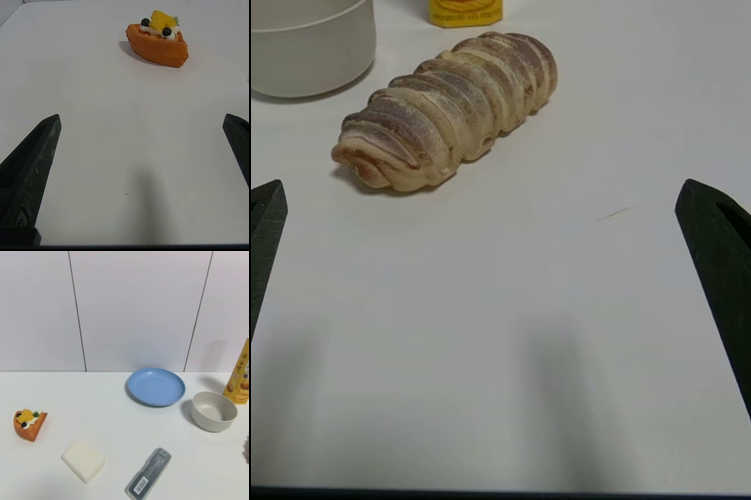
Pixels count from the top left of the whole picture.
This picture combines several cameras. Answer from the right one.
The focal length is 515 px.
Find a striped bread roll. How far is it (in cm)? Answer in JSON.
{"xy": [446, 111], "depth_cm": 26.9}
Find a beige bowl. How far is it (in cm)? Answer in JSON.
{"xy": [295, 30], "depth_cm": 31.5}
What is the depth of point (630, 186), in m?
0.275
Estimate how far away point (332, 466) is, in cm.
18.0
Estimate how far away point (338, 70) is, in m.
0.353
